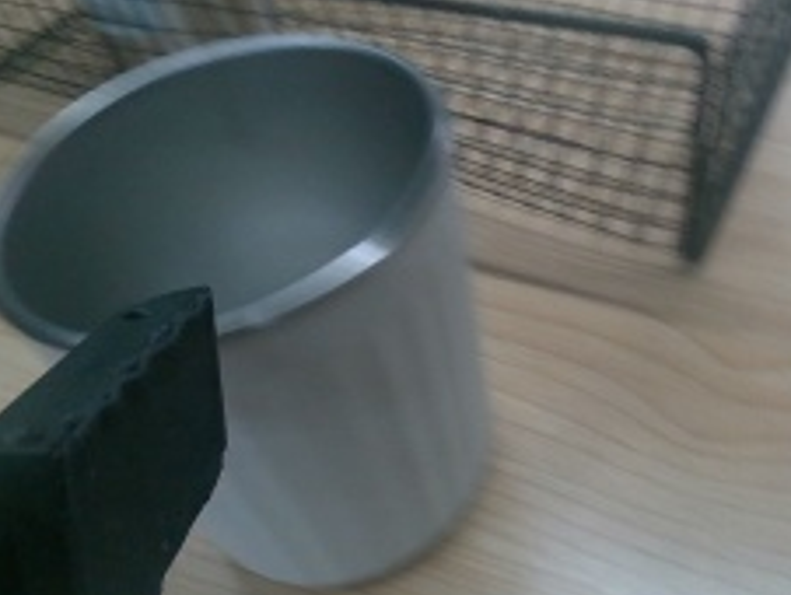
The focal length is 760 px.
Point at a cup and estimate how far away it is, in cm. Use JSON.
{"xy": [239, 169], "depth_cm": 18.3}
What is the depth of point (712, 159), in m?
0.214
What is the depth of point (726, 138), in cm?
22.2
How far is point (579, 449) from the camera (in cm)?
20.2
